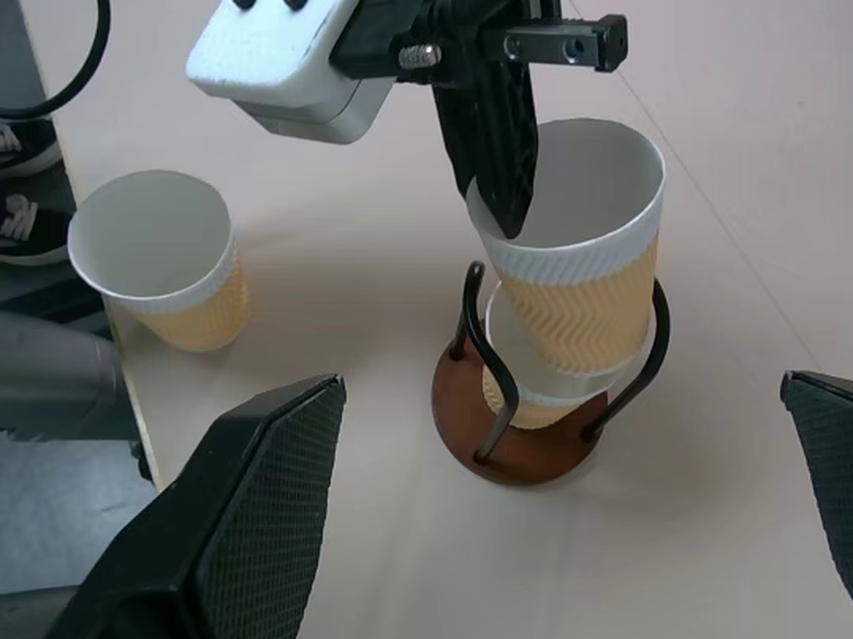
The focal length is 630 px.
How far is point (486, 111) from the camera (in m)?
0.17
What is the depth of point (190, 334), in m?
0.32
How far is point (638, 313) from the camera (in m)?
0.25
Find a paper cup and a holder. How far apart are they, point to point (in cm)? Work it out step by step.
Paper cup: at (152, 238), depth ≈ 32.2 cm
Holder: at (508, 456), depth ≈ 34.0 cm
Difference across the image ≈ 21.9 cm
Depth difference = 34.0 - 32.2 = 1.8 cm
Distance = sqrt(difference across the image^2 + depth difference^2) = sqrt(21.9^2 + 1.8^2) = 22.0 cm
